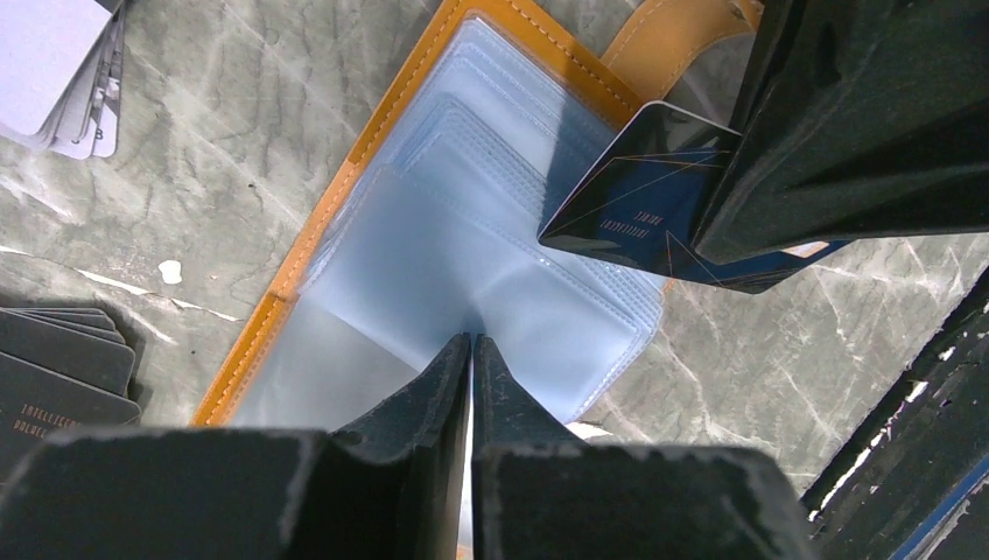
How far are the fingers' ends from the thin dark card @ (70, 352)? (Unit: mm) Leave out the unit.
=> 112
